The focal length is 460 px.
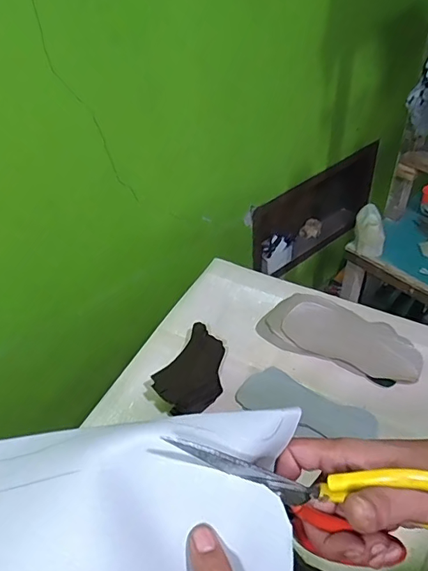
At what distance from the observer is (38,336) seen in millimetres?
1177

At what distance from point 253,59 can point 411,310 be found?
0.88 meters

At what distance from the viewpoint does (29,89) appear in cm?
84.7

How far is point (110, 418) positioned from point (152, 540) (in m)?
0.59

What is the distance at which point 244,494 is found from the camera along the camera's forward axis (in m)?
0.30

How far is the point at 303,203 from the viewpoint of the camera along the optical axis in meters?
1.91

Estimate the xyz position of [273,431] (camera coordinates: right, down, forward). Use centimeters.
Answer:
(4.2, 10.4, 33.1)

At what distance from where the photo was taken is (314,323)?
92.8 centimetres

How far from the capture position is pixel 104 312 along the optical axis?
1278 millimetres

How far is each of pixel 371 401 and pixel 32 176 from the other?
2.621ft

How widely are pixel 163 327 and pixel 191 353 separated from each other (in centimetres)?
14.9

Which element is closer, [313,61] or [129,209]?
[129,209]

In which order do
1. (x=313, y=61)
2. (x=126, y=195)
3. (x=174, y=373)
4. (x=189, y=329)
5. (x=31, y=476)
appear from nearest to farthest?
(x=31, y=476)
(x=174, y=373)
(x=189, y=329)
(x=126, y=195)
(x=313, y=61)

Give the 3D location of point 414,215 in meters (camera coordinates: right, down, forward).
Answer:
(0.578, -0.202, 1.332)

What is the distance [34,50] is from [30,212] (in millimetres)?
331

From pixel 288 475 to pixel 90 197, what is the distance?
2.765ft

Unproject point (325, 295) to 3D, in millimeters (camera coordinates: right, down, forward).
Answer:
(238, 22, 988)

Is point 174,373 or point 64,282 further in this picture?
point 64,282

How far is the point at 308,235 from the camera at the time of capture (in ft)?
5.85

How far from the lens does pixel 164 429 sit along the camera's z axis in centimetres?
31.1

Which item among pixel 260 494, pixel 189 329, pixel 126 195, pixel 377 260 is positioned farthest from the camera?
pixel 377 260

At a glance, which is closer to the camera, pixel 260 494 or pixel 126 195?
pixel 260 494

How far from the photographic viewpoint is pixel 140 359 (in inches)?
37.13
